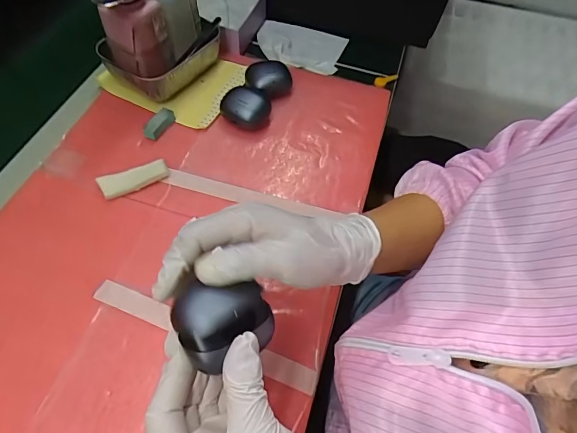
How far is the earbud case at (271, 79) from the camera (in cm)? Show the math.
Opposite edges: (244, 79), (292, 79)
Actual size ≈ 5.9 cm
Size in pixels = 292 - 244 = 48 px
Focal length ≈ 380 px
Depth = focal length * actual size / size in pixels = 380 * 5.9 / 48 = 46.7 cm
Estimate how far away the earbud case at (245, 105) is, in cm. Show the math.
Opposite edges: (219, 108), (271, 108)
Actual size ≈ 6.1 cm
Size in pixels = 271 - 219 = 52 px
Depth = focal length * actual size / size in pixels = 380 * 6.1 / 52 = 44.6 cm
